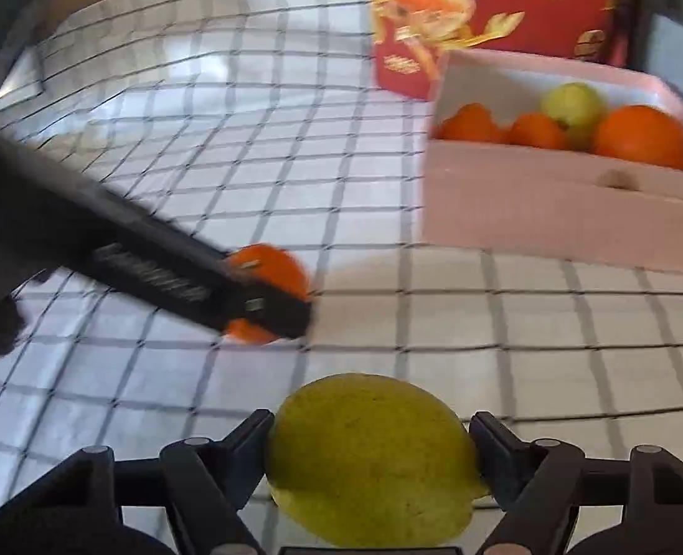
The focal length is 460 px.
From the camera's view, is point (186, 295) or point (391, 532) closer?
point (391, 532)

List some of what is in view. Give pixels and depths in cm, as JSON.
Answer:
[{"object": "box", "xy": [583, 201], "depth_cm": 22.1}, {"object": "yellow-green lemon", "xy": [373, 459], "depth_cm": 9.8}]

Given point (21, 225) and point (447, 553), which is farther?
point (21, 225)

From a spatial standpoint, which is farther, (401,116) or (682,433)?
(401,116)

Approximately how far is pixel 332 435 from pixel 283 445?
0.046ft

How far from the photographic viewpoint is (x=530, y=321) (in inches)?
8.60

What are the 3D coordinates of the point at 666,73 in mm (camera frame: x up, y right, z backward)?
(193, 290, -317)

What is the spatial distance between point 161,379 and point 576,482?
7.88 inches

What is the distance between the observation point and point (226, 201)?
335 mm

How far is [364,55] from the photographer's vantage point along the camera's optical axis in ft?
1.542

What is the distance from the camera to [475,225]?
25.1 centimetres

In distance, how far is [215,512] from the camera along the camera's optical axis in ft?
0.213

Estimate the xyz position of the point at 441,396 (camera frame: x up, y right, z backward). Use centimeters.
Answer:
(-5.1, 4.3, -19.3)

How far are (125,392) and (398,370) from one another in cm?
13.8

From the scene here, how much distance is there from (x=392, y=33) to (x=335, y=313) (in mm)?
322

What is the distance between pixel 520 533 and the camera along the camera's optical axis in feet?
0.189

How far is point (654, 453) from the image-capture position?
2.86 inches

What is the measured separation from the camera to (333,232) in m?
0.290
